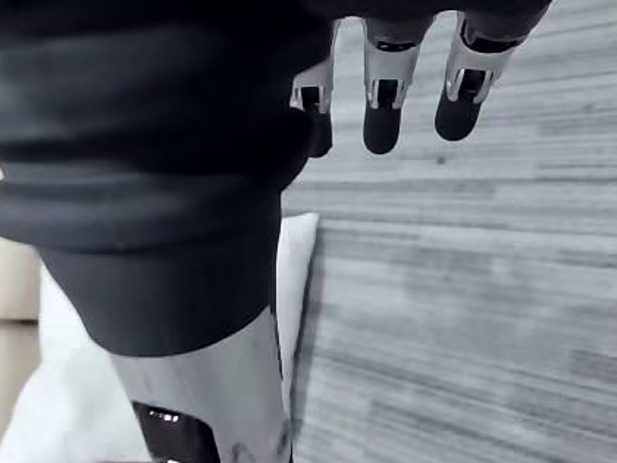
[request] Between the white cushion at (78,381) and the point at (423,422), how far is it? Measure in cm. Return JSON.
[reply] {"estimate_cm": 45.0}
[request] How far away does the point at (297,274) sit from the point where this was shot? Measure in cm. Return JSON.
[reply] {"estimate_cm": 71.9}
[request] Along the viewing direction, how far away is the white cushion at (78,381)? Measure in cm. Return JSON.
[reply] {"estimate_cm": 56.0}
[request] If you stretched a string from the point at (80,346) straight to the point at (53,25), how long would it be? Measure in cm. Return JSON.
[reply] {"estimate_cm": 60.5}
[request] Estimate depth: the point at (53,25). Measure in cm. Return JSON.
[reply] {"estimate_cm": 4.4}
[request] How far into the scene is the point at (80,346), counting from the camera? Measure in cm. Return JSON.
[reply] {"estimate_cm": 56.4}
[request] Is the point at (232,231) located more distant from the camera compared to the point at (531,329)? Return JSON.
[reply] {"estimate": false}
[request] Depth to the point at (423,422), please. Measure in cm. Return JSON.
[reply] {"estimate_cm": 58.9}
